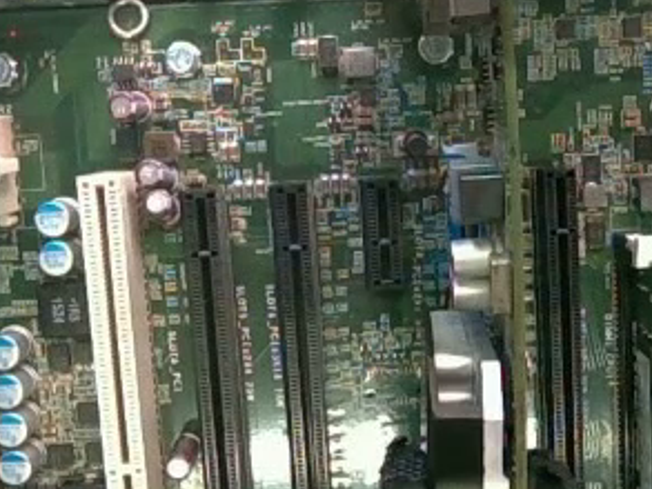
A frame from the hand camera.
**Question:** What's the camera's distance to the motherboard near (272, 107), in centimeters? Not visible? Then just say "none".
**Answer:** 20.6

